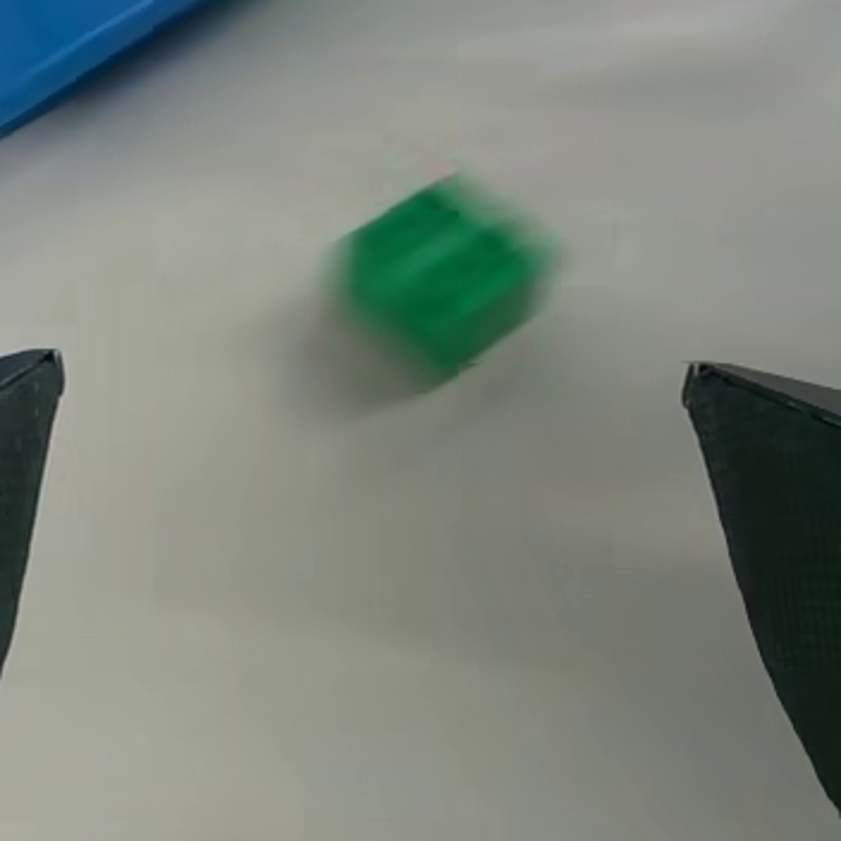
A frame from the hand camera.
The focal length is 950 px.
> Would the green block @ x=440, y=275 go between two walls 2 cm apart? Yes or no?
no
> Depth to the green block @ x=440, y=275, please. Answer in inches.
7.7
